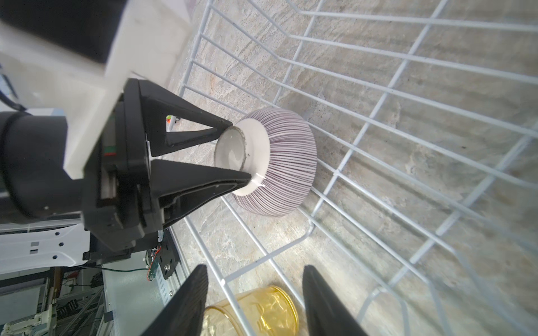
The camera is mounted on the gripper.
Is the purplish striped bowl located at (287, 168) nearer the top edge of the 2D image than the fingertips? Yes.
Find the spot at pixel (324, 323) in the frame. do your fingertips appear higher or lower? In the frame, the fingertips appear higher than the spot at pixel (324, 323).
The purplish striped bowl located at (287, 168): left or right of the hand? It's right for the purplish striped bowl located at (287, 168).
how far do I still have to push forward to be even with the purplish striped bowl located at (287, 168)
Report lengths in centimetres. It's 8.1 centimetres.
